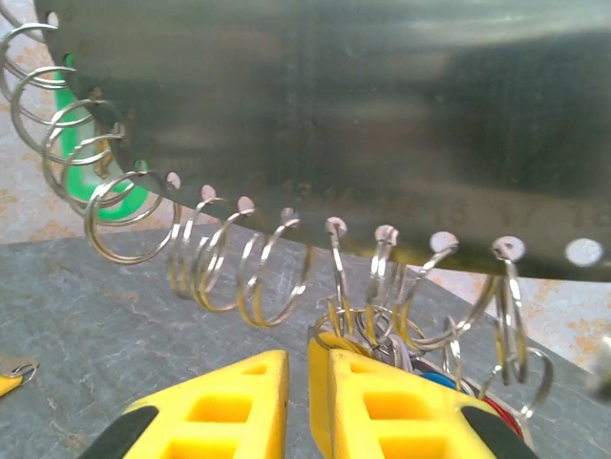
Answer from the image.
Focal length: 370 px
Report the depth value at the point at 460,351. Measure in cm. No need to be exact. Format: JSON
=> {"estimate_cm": 45}
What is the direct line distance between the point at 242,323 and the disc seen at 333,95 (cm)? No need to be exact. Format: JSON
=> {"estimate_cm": 38}
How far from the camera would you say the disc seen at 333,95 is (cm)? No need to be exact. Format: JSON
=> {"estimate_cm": 7}
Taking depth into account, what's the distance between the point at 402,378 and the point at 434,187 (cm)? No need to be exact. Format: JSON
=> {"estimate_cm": 4}
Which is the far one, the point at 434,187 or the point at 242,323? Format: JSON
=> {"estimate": "point at 242,323"}
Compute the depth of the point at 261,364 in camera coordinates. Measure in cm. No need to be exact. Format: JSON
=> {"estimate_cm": 8}
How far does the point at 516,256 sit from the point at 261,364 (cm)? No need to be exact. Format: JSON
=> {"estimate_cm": 6}
